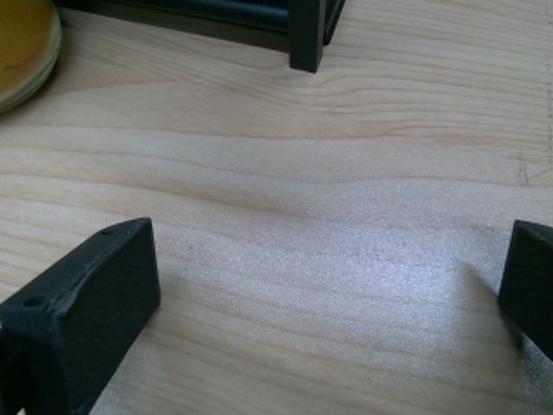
Behind pixel x=266, y=377, at a greater camera distance, sits pixel x=87, y=28, by 62 millimetres.
Behind pixel x=384, y=305, at a greater camera distance, sits pixel x=28, y=215, by 20 millimetres.
Behind pixel x=341, y=291, at a greater camera distance, sits pixel x=130, y=128, by 32 millimetres.
